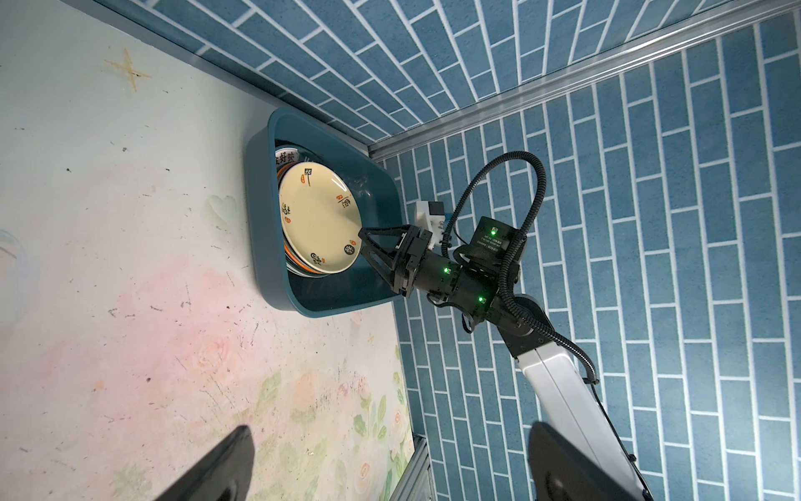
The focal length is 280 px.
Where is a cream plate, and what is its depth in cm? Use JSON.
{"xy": [317, 216], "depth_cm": 42.3}
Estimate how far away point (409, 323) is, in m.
0.74
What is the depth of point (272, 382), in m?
0.36
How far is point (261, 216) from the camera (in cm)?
32.9
